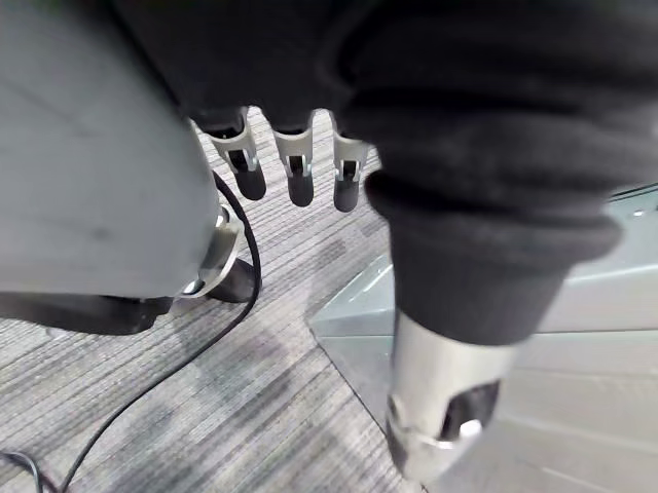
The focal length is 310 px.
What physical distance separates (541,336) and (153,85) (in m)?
0.178

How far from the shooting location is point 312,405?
0.481 m

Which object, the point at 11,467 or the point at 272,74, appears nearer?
the point at 272,74

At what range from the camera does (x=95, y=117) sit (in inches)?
3.06

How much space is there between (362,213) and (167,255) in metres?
0.492

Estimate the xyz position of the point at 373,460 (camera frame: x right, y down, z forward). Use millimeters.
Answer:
(58, 328, 497)

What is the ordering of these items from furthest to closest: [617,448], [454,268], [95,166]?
[617,448]
[95,166]
[454,268]

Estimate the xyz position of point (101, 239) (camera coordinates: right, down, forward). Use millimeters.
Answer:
(-78, -5, 103)

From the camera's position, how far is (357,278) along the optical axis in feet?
1.648

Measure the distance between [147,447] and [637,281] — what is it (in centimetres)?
51.9

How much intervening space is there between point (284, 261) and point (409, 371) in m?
0.439

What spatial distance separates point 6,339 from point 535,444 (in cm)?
56.6

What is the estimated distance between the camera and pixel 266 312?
49.2cm

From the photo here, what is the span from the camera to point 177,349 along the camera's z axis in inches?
17.27

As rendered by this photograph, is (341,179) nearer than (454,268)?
No

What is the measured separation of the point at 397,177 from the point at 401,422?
9.0cm

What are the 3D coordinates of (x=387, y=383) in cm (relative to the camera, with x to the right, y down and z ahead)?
(5.9, 15.2, 36.8)

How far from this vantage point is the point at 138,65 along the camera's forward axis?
71 mm

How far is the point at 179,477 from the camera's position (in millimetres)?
406

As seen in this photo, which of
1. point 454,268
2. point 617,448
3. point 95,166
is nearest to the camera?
point 454,268

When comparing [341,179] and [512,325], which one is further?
[341,179]

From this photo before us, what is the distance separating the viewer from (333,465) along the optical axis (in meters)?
0.472

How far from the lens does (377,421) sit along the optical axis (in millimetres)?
497
